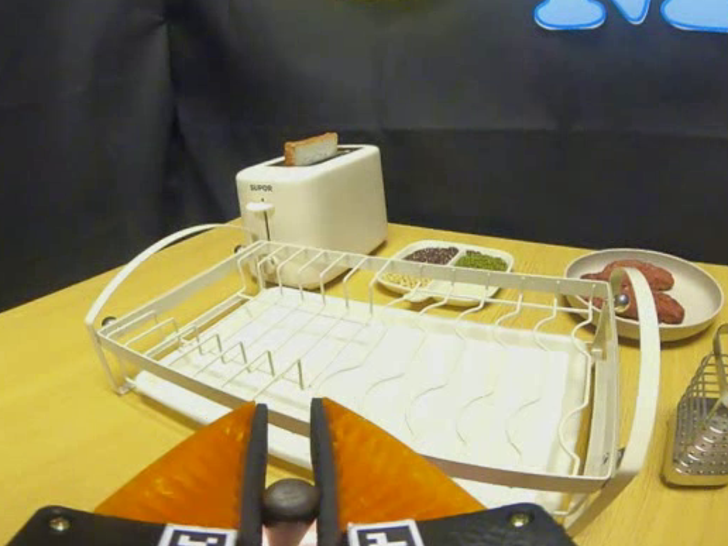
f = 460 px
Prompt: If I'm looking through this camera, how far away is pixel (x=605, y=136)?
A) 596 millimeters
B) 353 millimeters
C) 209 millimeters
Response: A

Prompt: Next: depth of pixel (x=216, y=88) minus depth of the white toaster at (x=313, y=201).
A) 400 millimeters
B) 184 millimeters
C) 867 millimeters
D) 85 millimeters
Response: A

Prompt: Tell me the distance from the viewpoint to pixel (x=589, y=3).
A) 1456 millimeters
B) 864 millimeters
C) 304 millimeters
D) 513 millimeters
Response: D

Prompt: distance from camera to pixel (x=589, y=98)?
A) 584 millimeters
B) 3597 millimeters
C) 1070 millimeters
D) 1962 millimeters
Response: A

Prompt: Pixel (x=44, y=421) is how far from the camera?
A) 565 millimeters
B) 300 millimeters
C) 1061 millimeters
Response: B

